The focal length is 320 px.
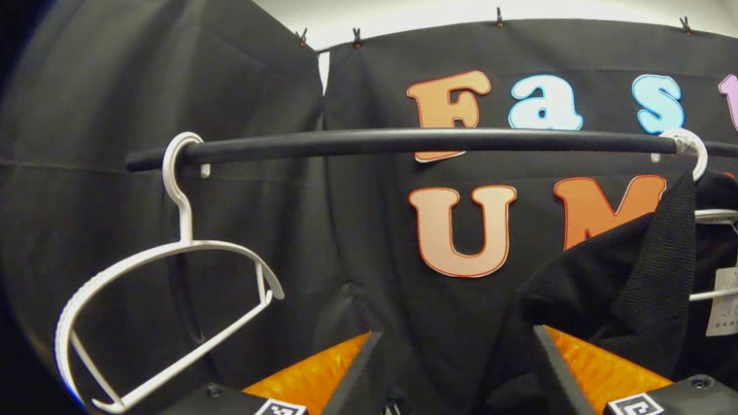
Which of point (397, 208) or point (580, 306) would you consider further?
point (397, 208)

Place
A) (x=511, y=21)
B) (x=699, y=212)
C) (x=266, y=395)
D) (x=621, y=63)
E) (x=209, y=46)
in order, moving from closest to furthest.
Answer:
(x=266, y=395)
(x=699, y=212)
(x=209, y=46)
(x=621, y=63)
(x=511, y=21)

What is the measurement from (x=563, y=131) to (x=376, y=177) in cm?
86.4

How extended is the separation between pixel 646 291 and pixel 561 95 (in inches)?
33.37

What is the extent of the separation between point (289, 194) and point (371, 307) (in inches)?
19.35

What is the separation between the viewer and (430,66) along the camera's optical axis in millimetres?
992

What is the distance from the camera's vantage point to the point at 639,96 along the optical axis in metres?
0.658

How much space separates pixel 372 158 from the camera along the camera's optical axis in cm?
104.1

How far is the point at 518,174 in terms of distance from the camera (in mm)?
808

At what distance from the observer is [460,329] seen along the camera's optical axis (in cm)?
92.1

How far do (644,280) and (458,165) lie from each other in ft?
2.396

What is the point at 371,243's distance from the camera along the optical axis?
103.0cm

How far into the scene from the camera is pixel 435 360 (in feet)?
3.223

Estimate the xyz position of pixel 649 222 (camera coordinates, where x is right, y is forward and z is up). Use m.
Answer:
(0.262, 0.211, -0.021)

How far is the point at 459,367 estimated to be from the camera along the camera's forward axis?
36.87 inches

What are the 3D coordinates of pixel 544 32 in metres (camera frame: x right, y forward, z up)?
(0.597, 0.846, 0.739)

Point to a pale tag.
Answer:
(729,312)

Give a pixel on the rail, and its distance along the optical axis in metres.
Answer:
(416, 143), 0.192 metres

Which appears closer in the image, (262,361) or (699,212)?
(699,212)
